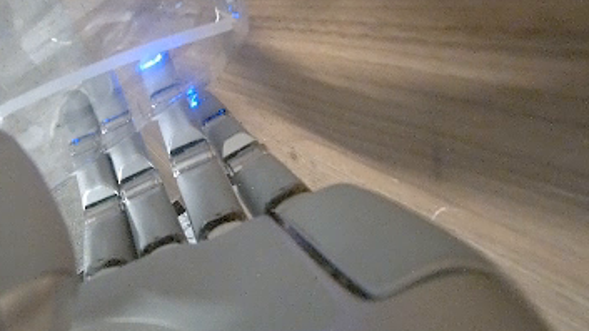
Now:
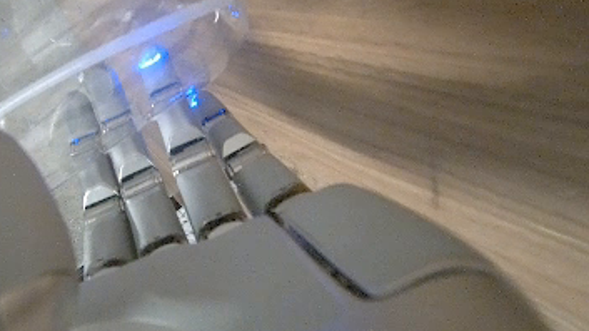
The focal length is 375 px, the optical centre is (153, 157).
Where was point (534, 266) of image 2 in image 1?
[546, 236]
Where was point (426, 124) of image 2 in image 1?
[426, 84]
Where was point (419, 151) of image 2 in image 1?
[419, 116]
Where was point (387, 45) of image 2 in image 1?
out of view
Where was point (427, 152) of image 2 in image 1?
[428, 117]
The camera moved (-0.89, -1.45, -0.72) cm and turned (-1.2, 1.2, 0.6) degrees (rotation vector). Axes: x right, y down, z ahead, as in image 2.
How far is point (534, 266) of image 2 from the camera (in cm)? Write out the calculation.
In image 1: (546, 236)
Lens distortion: small, but non-square pixels can throw off triangulation
Depth by eye ≈ 12.1 cm
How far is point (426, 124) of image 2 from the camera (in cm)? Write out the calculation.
In image 1: (426, 84)
Lens distortion: small
Without the rotation = (426, 84) rotated by (1.2, -1.2, -0.6) degrees = (415, 74)
Disparity in y = 74 - 124 = -50 px
Pixels from centre = 74 - 157 = -83 px
Depth = (focal length × move down - pixels from centre × move ahead) / disparity = (375 × (-1.45) - (-83) × (-0.72)) / (-50) = (-543.75 - 59.76) / (-50) = -603.51 / (-50) = 12.1 cm
